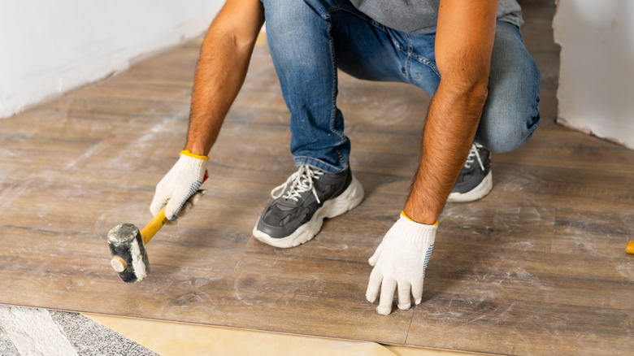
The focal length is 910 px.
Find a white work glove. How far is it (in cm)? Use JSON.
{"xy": [401, 264], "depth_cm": 169.0}
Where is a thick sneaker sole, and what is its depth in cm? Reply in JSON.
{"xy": [317, 218], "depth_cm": 197.9}
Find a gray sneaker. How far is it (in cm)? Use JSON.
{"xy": [306, 206], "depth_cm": 195.3}
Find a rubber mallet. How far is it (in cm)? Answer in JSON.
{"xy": [135, 245], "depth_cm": 171.3}
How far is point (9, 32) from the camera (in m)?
2.515
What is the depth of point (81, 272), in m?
1.875
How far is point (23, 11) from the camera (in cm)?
253.2
